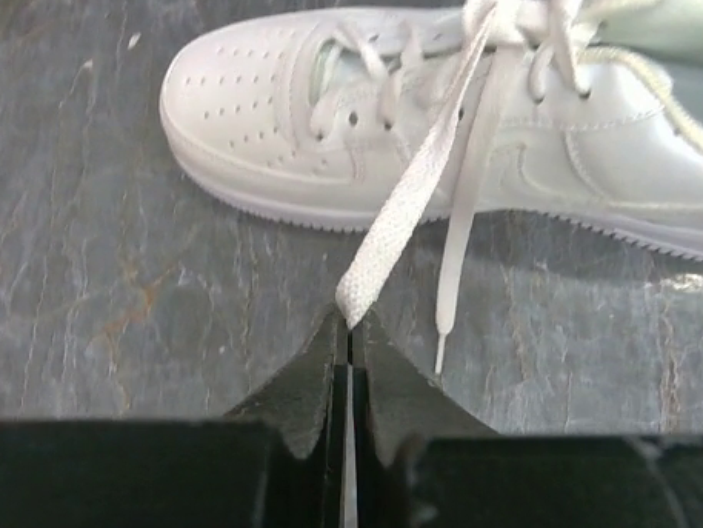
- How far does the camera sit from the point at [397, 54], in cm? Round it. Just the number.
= 21
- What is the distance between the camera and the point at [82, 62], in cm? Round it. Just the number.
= 31
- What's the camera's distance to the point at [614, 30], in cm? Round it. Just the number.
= 17
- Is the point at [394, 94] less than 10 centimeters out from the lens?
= Nope.
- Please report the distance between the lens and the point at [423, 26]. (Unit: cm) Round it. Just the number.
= 21
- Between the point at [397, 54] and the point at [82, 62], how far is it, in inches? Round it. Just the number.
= 8
